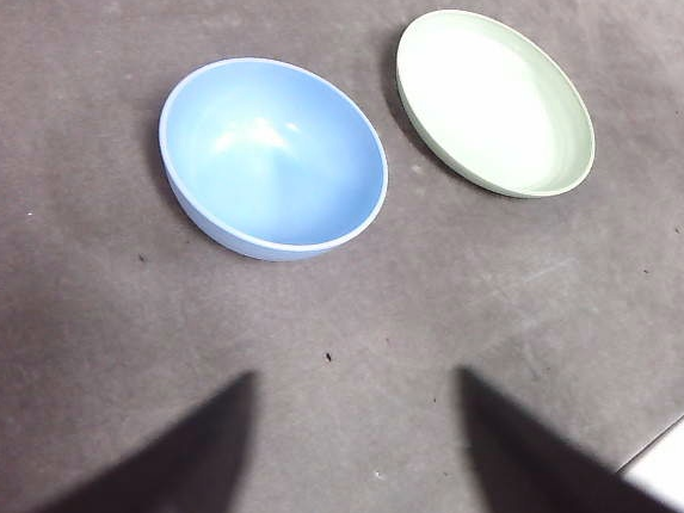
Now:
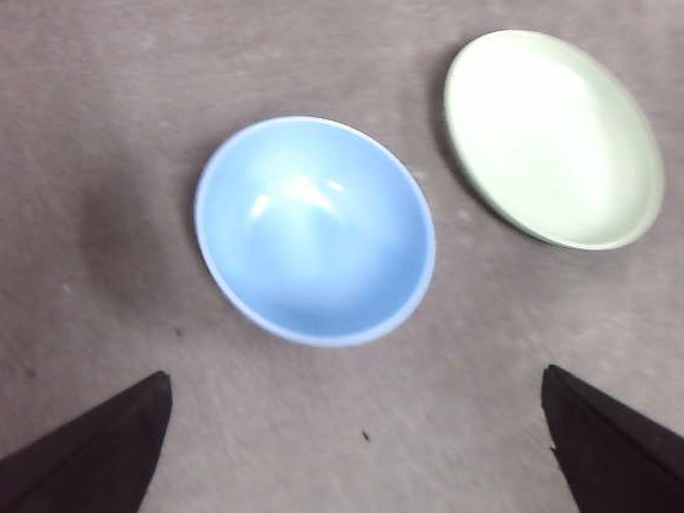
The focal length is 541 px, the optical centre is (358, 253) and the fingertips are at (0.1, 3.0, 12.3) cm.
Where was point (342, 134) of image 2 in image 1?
[299, 76]
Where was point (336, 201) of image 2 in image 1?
[294, 143]
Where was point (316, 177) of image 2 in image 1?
[276, 119]
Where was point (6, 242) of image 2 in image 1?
out of view
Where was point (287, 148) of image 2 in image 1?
[247, 87]
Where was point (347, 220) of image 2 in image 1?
[306, 161]
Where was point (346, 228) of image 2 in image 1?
[304, 169]
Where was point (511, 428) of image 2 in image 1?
[467, 354]
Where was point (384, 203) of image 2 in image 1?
[341, 143]
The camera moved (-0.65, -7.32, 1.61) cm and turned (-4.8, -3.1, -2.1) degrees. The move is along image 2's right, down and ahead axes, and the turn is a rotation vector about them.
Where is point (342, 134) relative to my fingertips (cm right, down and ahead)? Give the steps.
Match in image 1: (299, 76)
Lens distortion: small
Without the rotation = (299, 76) rotated by (4.8, 3.1, 2.1) degrees = (335, 24)
Parallax in y = 24 - 134 = -110 px
Pixels from centre = 24 - 253 = -229 px
Depth = (focal length · move down - pixels from centre · move ahead) / parallax = (541 · (-7.32) - (-229) · 1.61) / (-110) = (-3960.12 - (-368.69)) / (-110) = -3591.43 / (-110) = 32.6 cm
Right of the camera = (x - centre x) · depth / focal length = (342 - 358) · 32.6 / 541 = -1.0 cm
Down from the camera = (y - centre y) · depth / focal length = (134 - 253) · 32.6 / 541 = -7.2 cm
From the fingertips = (right, down, depth) - fingertips = (-1.0, -7.2, 32.6) - (0.1, 3.0, 12.3) = (-1.1, -10.2, 20.3) cm
Would the fingertips close on that exact spot? no
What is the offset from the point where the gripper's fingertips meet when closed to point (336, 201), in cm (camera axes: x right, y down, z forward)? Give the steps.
Match in image 1: (294, 143)
Lens distortion: small
Without the rotation = (294, 143) rotated by (4.8, 3.1, 2.1) degrees = (327, 94)
Parallax in y = 94 - 201 = -107 px
Pixels from centre = 94 - 253 = -159 px
Depth = (focal length · move down - pixels from centre · move ahead) / parallax = (541 · (-7.32) - (-159) · 1.61) / (-107) = (-3960.12 - (-255.99)) / (-107) = -3704.13 / (-107) = 34.6 cm
Right of the camera = (x - centre x) · depth / focal length = (336 - 358) · 34.6 / 541 = -1.4 cm
Down from the camera = (y - centre y) · depth / focal length = (201 - 253) · 34.6 / 541 = -3.3 cm
From the fingertips = (right, down, depth) - fingertips = (-1.4, -3.3, 34.6) - (0.1, 3.0, 12.3) = (-1.5, -6.3, 22.3) cm
Would the fingertips close on that exact spot? no
